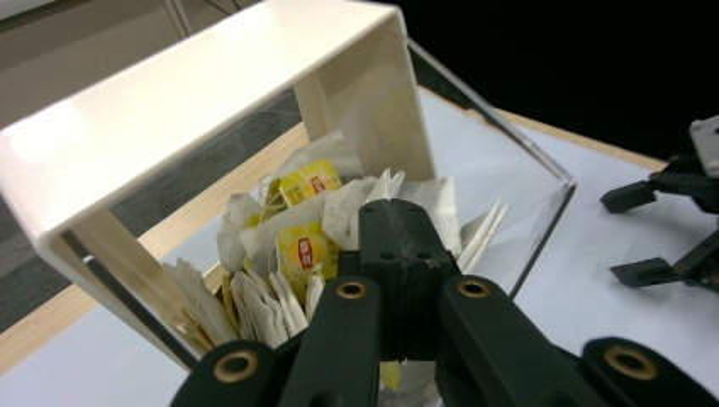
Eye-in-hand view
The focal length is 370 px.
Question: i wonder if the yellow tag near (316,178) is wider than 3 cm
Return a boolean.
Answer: False

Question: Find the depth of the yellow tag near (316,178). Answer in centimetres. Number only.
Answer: 19.0

